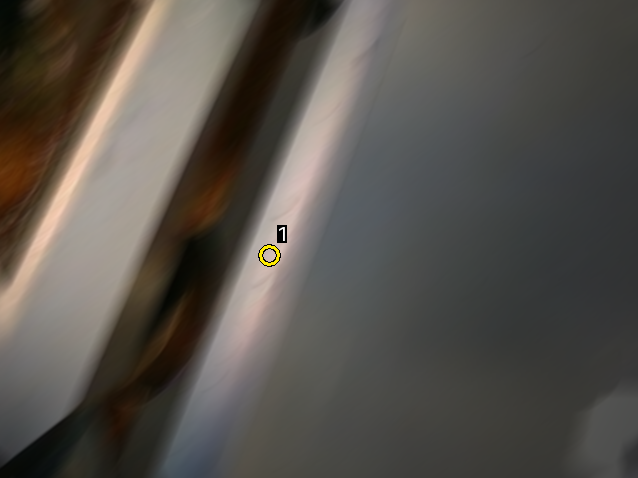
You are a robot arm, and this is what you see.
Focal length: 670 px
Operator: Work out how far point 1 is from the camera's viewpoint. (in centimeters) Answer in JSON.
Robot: {"result_cm": 10}
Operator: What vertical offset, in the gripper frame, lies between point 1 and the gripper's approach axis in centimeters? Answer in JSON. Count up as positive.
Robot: {"up_cm": 2}
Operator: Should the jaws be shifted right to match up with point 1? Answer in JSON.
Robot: {"result": false}
